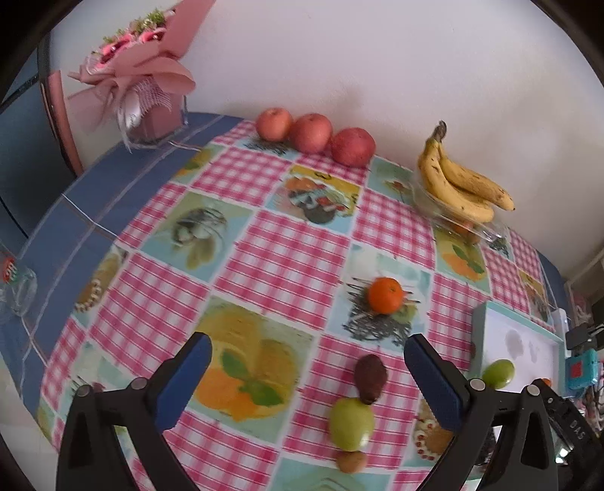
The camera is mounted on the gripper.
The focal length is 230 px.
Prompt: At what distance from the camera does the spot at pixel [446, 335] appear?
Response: Somewhere near 23.8 centimetres.

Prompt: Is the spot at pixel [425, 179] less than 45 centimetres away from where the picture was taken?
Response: Yes

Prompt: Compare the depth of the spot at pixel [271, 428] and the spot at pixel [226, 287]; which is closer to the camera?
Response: The spot at pixel [271, 428] is nearer.

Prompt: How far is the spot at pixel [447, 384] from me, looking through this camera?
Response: 6.6 centimetres, roughly.

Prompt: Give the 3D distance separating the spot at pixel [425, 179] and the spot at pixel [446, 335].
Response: Just about 21.8 centimetres.

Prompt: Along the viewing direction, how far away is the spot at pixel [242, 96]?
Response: About 40.3 centimetres.

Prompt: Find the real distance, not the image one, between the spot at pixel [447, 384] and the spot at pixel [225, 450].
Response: Somewhere around 19.0 centimetres.

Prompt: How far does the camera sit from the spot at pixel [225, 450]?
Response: Somewhere near 14.7 centimetres.

